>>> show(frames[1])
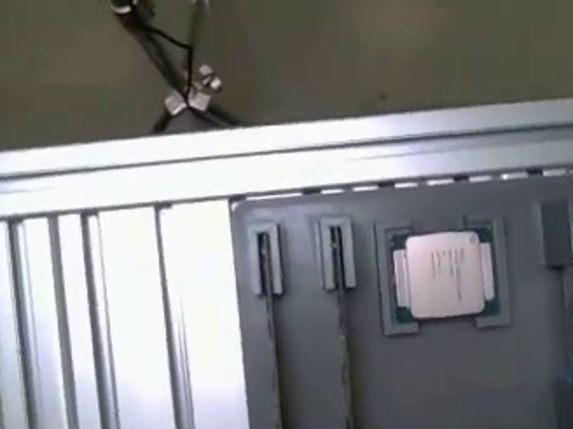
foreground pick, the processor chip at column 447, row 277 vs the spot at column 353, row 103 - the processor chip at column 447, row 277
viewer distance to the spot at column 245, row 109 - 1216 millimetres
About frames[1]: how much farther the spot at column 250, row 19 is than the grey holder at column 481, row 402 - 893 millimetres
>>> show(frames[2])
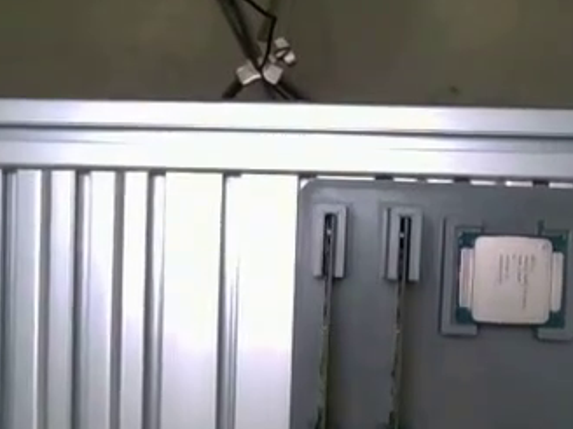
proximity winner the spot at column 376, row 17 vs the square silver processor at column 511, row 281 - the square silver processor at column 511, row 281
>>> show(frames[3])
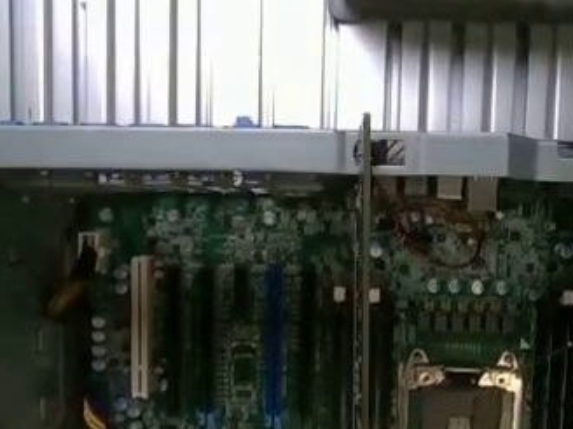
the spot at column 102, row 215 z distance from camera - 425 millimetres
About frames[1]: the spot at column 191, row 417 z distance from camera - 361 millimetres
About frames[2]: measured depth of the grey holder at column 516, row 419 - 333 millimetres
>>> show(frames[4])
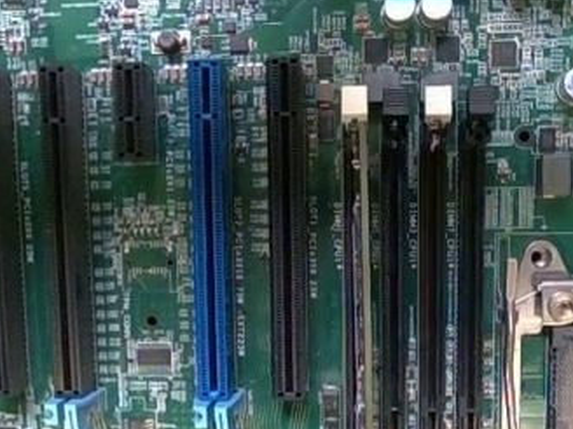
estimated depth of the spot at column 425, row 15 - 178 millimetres
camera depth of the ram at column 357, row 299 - 186 millimetres
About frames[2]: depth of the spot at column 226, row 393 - 358 millimetres
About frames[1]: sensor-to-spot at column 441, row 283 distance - 341 millimetres
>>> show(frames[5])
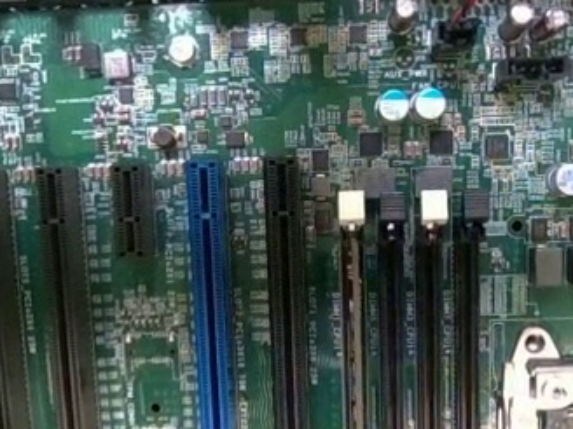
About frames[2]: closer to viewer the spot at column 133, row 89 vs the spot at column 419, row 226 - the spot at column 419, row 226
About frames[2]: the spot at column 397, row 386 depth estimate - 334 millimetres
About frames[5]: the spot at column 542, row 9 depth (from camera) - 182 millimetres
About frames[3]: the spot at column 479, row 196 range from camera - 386 millimetres
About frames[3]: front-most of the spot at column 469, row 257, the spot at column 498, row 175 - the spot at column 498, row 175
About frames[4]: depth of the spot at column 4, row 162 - 193 millimetres
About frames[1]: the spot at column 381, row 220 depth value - 355 millimetres
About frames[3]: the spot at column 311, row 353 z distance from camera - 418 millimetres
